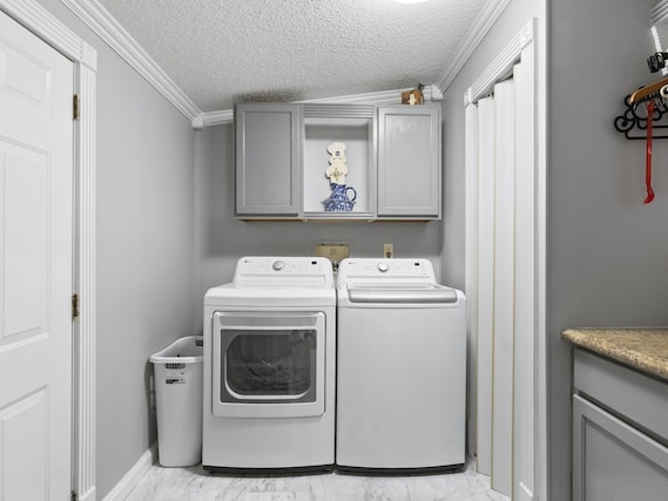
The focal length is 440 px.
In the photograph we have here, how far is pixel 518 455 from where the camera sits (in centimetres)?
181

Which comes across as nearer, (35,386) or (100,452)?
(35,386)

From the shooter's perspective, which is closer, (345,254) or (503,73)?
(503,73)

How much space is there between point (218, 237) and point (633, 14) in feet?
8.63

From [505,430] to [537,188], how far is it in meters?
1.15

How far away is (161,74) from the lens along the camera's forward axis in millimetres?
2431

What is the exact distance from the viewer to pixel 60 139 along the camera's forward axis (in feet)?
5.33

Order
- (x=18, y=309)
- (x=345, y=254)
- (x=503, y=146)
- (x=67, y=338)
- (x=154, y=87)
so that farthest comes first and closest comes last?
(x=345, y=254)
(x=154, y=87)
(x=503, y=146)
(x=67, y=338)
(x=18, y=309)

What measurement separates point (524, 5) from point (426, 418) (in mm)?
1940

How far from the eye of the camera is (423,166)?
274 centimetres

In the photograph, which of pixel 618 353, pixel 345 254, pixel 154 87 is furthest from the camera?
pixel 345 254

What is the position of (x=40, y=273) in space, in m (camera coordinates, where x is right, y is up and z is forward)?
(-1.01, -0.08, 1.53)

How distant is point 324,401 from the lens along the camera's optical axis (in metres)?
2.29

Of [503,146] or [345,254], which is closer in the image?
[503,146]

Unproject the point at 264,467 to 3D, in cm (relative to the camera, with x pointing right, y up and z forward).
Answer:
(-36, -114, 229)

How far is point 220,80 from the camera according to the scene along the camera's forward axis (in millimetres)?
2591

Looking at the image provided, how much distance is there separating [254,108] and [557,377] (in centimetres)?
223

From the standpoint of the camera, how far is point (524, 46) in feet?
5.37

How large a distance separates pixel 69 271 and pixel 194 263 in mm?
1464

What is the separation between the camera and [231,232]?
3179 millimetres

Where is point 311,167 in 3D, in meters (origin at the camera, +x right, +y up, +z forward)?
(-0.16, 0.59, 3.09)

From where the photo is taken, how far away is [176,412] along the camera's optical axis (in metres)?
2.36

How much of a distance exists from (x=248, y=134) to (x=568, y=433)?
230 centimetres
